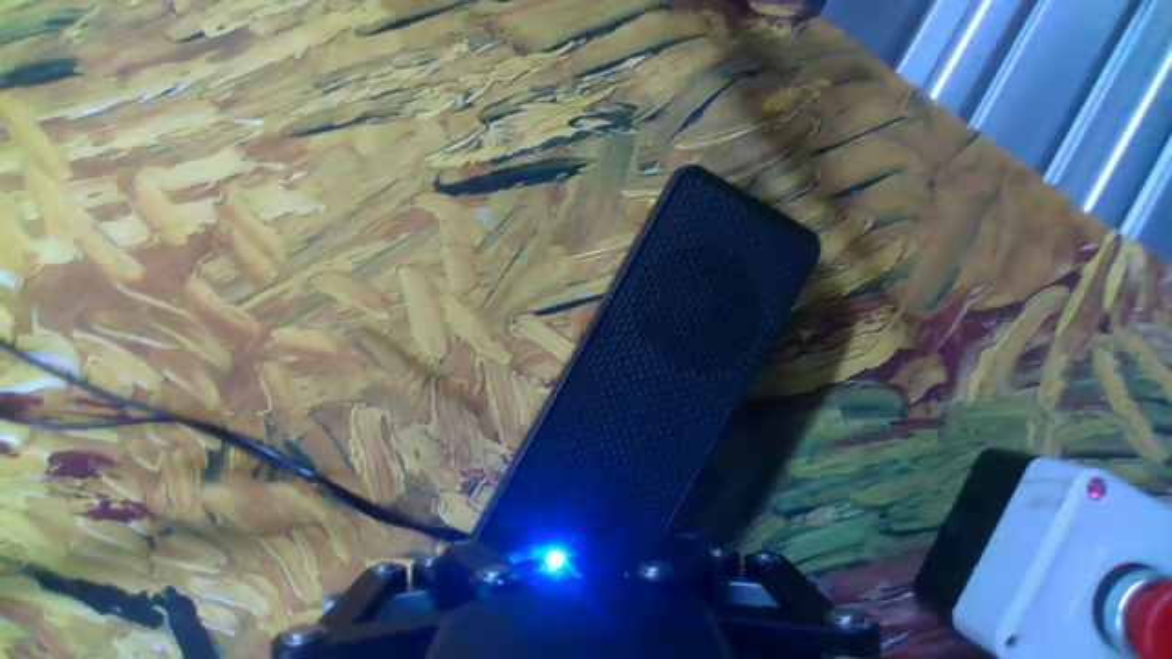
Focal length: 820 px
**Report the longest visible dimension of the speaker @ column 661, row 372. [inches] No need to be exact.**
My estimate is 5 inches.

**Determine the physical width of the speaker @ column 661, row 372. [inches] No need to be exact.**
Approximately 2 inches.

